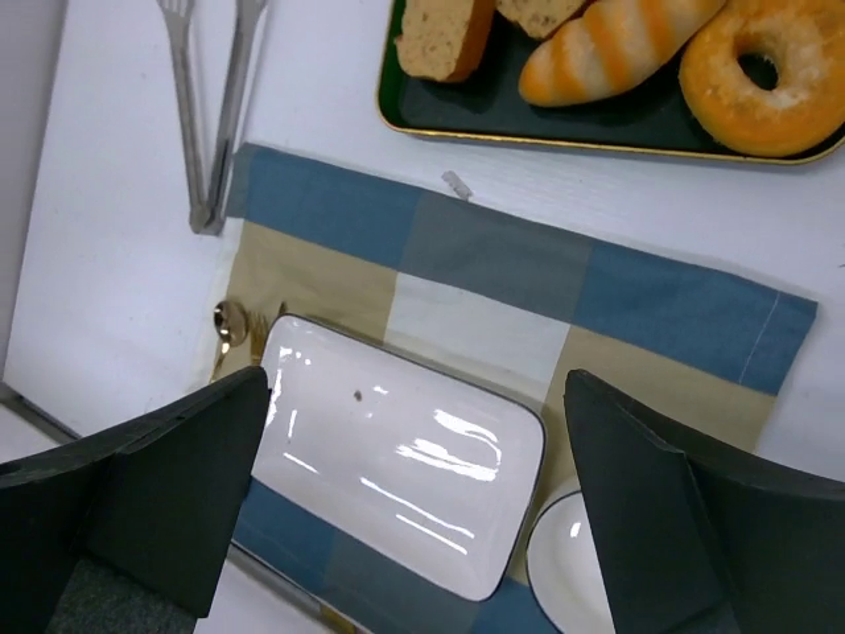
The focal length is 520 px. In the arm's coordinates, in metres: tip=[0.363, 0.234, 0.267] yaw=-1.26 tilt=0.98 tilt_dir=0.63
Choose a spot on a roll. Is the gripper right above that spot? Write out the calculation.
Roll: at (621, 54)
Spot straight below the gripper: (572, 351)
Error right in the picture ~ 0.040 m
Error up in the picture ~ 0.181 m
Picture right, in the arm's axes = (cos(yaw), sin(yaw)) = (cos(-1.26), sin(-1.26)) = (0.306, -0.952)
Picture up, in the arm's axes = (-sin(yaw), cos(yaw)) = (0.952, 0.306)
Move = error right * picture right + error up * picture up = 0.040 * (0.306, -0.952) + 0.181 * (0.952, 0.306) = (0.185, 0.017) m
Goal = tip + move = (0.363, 0.234) + (0.185, 0.017) = (0.548, 0.251) m
Distance to move = sqrt(0.185**2 + 0.017**2) = 0.186 m
Lined up (within 0.02 m)? 0.186 >= 0.02, so no
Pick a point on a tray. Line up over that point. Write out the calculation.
Tray: at (491, 99)
Spot straight below the gripper: (572, 351)
Error right in the picture ~ -0.058 m
Error up in the picture ~ 0.190 m
Picture right, in the arm's axes = (cos(yaw), sin(yaw)) = (cos(-1.26), sin(-1.26)) = (0.306, -0.952)
Picture up, in the arm's axes = (-sin(yaw), cos(yaw)) = (0.952, 0.306)
Move = error right * picture right + error up * picture up = -0.058 * (0.306, -0.952) + 0.190 * (0.952, 0.306) = (0.163, 0.113) m
Goal = tip + move = (0.363, 0.234) + (0.163, 0.113) = (0.526, 0.347) m
Distance to move = sqrt(0.163**2 + 0.113**2) = 0.198 m
Lined up to begin with (within 0.02 m)? 0.198 >= 0.02, so no
